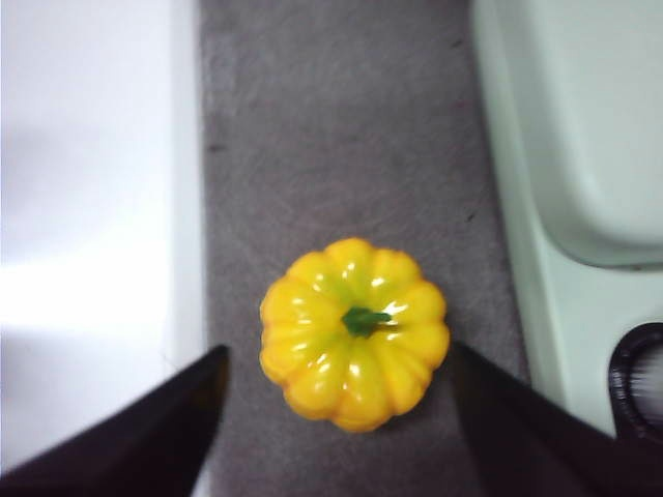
[INFO] the pumpkin at pixel 354,331 width (cm): 7.5
